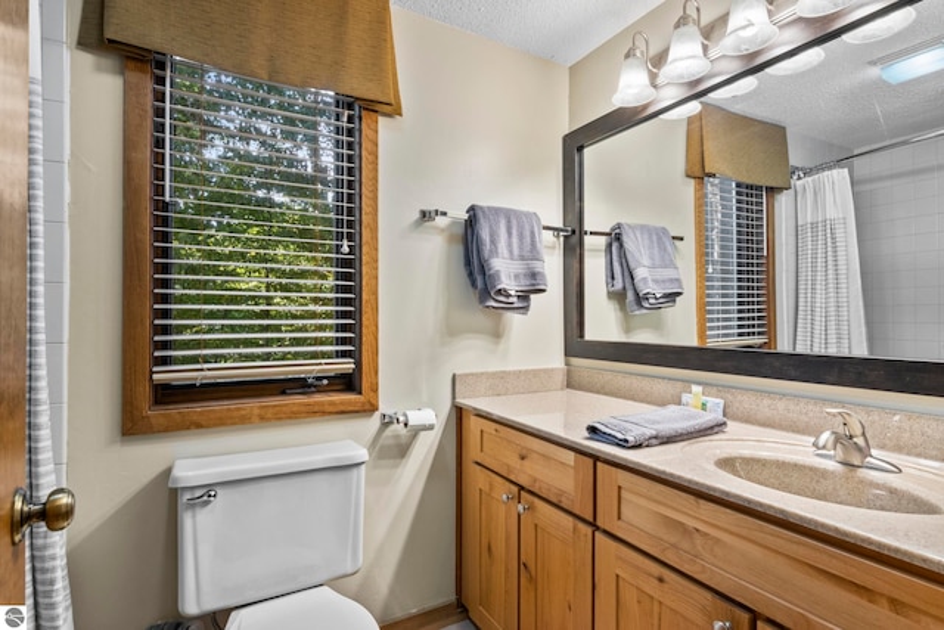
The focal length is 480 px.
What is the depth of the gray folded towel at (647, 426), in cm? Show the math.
Edges: (590, 439), (719, 414)
Actual span ≈ 34.3 cm
Span in pixels = √((719 - 590)² + (439 - 414)²) = 131 px
Distance from the camera = focal length × actual span / span in pixels = 480 × 34.3 / 131 = 125.7 cm
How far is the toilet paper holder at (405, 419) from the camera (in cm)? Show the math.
Edges: (380, 421), (437, 418)
Actual span ≈ 19.8 cm
Span in pixels = √((437 - 380)² + (421 - 418)²) = 57 px
Distance from the camera = focal length × actual span / span in pixels = 480 × 19.8 / 57 = 166.7 cm
